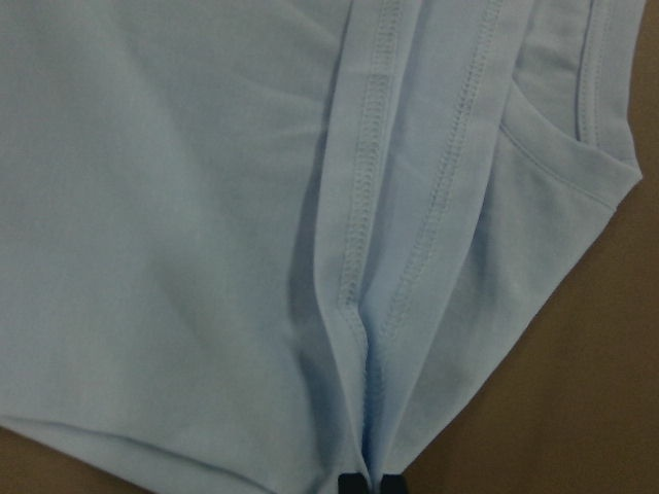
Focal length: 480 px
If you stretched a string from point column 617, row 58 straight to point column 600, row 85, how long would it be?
Estimated: 0.6 inches.
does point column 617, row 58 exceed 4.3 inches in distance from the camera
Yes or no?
yes
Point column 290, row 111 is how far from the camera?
The camera is 7.2 inches from point column 290, row 111.
